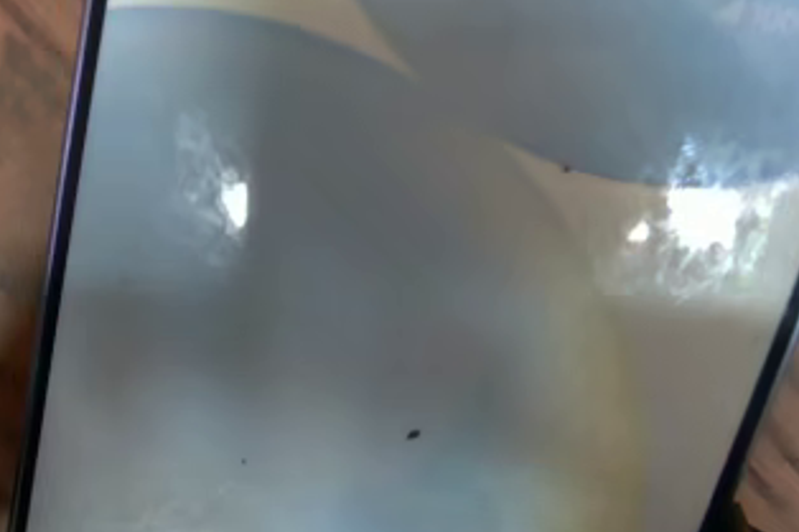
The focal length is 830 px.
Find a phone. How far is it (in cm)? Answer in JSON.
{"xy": [479, 115], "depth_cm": 7.9}
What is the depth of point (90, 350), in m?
0.089
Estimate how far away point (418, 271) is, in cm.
8.2
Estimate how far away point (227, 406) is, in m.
0.087
